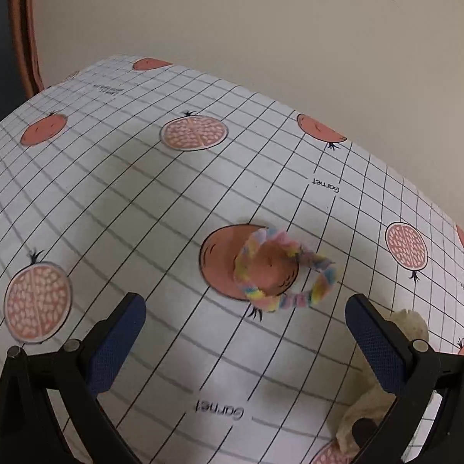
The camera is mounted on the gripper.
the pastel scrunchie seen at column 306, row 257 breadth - 5.9cm.
